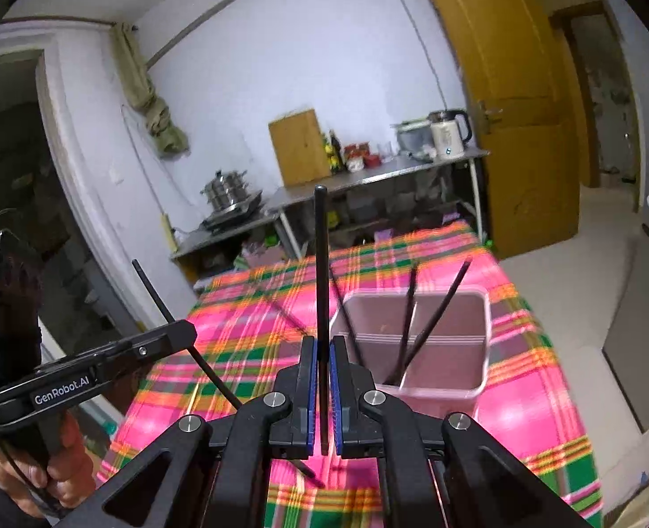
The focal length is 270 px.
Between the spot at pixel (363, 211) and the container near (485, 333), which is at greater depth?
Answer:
spot at pixel (363, 211)
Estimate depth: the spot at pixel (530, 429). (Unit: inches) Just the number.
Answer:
7.4
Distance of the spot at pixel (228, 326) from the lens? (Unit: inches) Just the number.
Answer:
22.3
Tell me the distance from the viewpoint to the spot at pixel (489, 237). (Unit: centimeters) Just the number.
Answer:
143.7
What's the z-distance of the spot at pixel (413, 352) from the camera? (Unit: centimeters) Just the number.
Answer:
20.0
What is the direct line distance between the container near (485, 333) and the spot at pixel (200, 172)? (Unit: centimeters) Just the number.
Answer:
191.8
